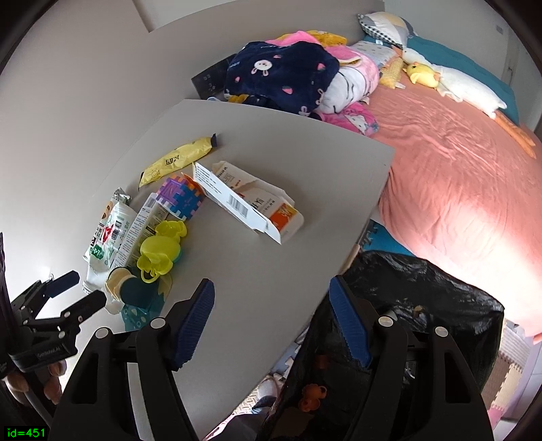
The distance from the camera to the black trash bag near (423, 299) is 28.8 cm.
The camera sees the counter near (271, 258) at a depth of 20.3 cm.
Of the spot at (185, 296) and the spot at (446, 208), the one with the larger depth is the spot at (446, 208).
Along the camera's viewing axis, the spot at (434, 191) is 51.3 cm out.
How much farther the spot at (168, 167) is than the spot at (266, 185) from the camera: 6.4 cm.
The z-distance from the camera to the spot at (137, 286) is 18.8 cm.
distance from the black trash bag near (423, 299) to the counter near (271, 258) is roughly 30.8 cm
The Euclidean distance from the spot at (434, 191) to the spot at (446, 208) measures 7.3 cm.
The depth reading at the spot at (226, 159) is 27.6 cm.
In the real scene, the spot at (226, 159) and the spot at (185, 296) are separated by 18.7 cm, point to point.
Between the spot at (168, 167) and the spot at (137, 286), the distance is 18.2 cm.
